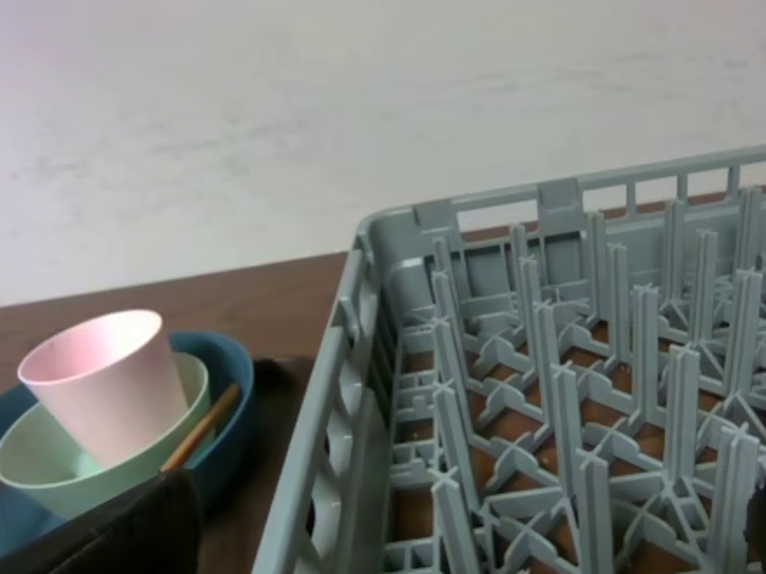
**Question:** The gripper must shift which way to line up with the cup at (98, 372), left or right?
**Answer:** left

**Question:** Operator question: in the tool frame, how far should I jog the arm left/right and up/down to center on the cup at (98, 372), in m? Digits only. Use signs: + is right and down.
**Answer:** (-0.200, 0.086)

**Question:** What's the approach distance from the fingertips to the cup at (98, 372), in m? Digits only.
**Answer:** 0.188

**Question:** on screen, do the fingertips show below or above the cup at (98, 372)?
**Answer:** below

